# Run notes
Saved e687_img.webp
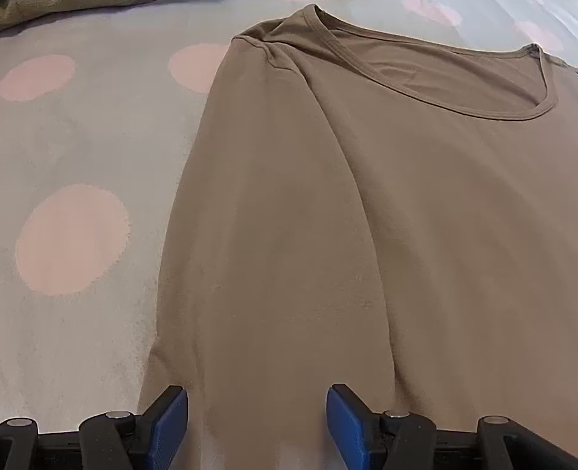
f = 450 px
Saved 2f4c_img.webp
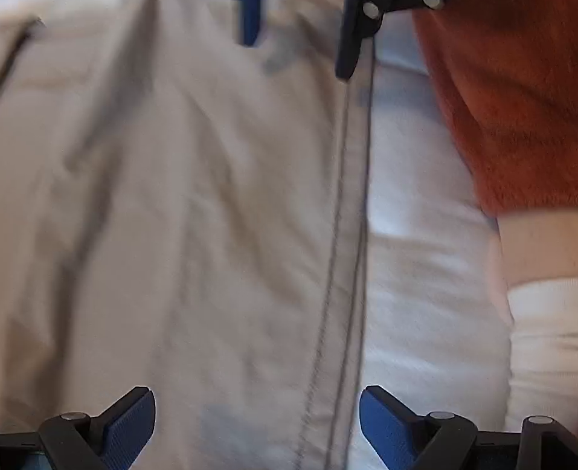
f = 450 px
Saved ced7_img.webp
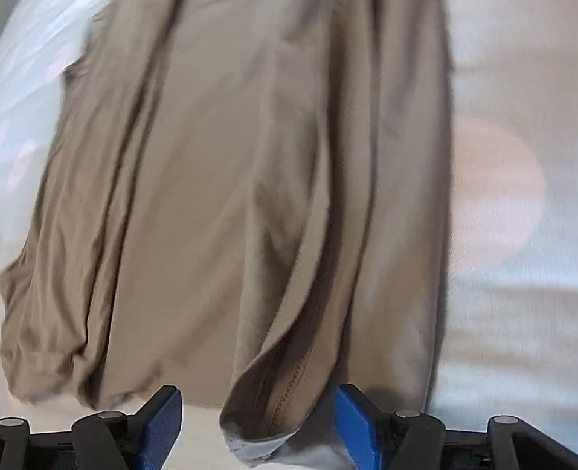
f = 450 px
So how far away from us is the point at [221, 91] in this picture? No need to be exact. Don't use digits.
two hundred seventy-five millimetres
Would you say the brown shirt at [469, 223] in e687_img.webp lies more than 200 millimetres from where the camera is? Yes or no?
yes
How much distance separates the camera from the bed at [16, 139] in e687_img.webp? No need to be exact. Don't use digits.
two hundred seventy millimetres
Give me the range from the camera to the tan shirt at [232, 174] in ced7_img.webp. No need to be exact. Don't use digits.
two hundred forty-five millimetres
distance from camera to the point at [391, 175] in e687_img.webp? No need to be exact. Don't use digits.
two hundred sixty-three millimetres
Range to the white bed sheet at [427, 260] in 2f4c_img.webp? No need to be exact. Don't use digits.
one hundred ninety-seven millimetres
